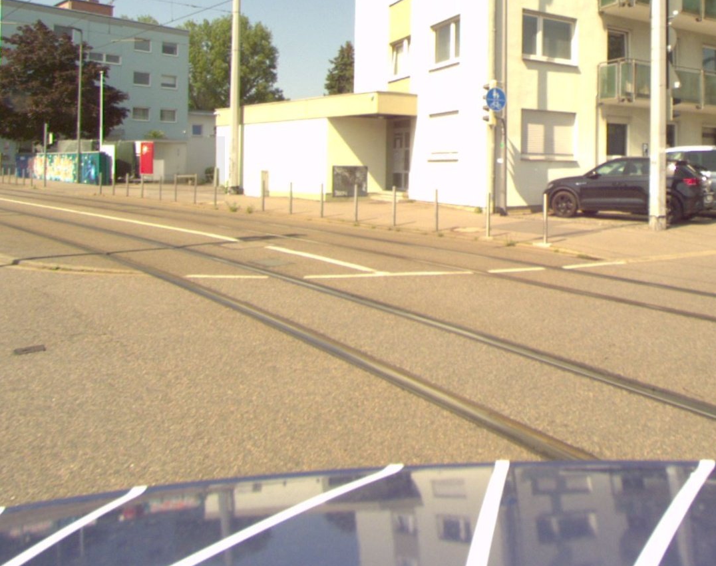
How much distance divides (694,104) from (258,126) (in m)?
16.1

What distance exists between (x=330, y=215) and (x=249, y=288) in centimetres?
929

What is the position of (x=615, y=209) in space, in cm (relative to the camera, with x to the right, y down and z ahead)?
(611, -160, 1339)

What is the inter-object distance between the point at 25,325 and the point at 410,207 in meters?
12.9

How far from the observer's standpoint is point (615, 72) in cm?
1530

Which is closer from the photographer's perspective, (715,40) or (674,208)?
(674,208)

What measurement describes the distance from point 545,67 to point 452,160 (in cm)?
381

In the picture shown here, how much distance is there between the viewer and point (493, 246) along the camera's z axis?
1140cm

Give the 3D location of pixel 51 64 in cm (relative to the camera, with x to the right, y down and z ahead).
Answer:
(-2117, -1595, 4759)

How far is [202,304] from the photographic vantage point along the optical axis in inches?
303

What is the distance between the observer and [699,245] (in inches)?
425

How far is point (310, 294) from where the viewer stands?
7891 millimetres

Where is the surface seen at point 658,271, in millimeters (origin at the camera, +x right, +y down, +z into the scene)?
(4677, -87, 8804)

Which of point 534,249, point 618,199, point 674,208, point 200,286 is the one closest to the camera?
point 200,286

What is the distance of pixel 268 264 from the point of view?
1014 cm

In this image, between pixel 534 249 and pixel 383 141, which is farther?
pixel 383 141

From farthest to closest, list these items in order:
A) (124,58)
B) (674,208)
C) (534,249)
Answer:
(124,58)
(674,208)
(534,249)

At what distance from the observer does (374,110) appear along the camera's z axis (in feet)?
60.7

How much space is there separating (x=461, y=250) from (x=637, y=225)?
17.5ft

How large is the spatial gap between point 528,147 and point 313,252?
7.57m

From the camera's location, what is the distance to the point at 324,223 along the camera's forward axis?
638 inches

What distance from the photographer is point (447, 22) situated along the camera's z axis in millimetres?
16601

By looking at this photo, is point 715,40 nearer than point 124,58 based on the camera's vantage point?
Yes
